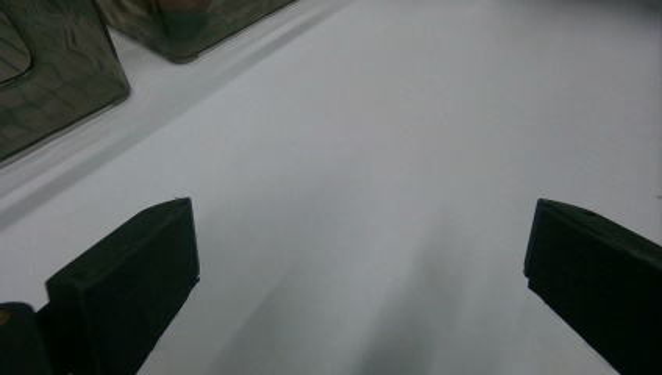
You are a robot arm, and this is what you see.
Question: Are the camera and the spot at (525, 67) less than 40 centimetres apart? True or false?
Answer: true

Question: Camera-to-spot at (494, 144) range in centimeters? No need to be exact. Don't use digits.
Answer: nineteen centimetres

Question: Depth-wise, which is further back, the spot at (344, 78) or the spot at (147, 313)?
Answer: the spot at (344, 78)

